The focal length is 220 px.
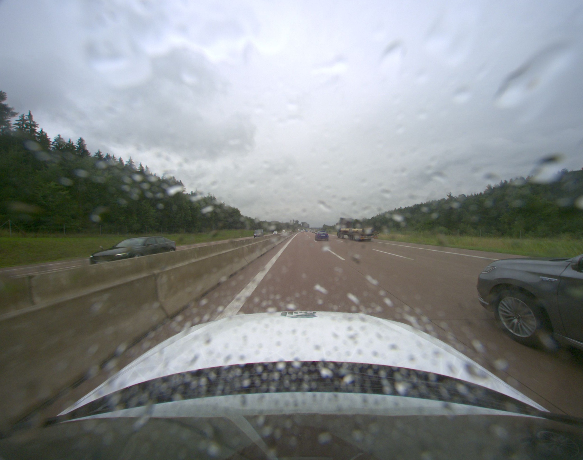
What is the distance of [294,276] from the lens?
7320mm

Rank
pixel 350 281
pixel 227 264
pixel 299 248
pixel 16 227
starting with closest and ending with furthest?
pixel 350 281 < pixel 227 264 < pixel 299 248 < pixel 16 227

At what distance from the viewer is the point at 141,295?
3365mm

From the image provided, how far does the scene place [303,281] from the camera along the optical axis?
6.43 m

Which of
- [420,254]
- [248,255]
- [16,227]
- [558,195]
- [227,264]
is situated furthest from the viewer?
[558,195]

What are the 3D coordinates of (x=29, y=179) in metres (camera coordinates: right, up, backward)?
(-36.38, 6.69, -29.85)

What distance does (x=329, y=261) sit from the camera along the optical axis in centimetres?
1054

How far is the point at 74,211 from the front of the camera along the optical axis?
3436cm

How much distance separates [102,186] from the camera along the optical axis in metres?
40.5

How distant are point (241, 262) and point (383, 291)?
5.70m

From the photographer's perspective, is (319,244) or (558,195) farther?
(558,195)

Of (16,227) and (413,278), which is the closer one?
(413,278)

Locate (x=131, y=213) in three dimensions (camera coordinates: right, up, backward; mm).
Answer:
(-34283, 3171, -45589)

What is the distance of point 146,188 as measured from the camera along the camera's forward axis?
169ft

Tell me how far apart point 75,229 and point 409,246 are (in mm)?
45077

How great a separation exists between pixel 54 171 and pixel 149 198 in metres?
15.6

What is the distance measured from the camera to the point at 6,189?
90.0 ft

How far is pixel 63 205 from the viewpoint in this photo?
31.5m

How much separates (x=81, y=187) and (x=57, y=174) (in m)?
4.89

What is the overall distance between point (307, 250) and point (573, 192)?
56.8 meters

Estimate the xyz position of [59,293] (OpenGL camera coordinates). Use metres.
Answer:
(-4.64, -1.26, -4.28)

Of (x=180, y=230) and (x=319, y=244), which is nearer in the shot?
(x=319, y=244)

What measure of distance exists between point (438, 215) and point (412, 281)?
78.1 metres
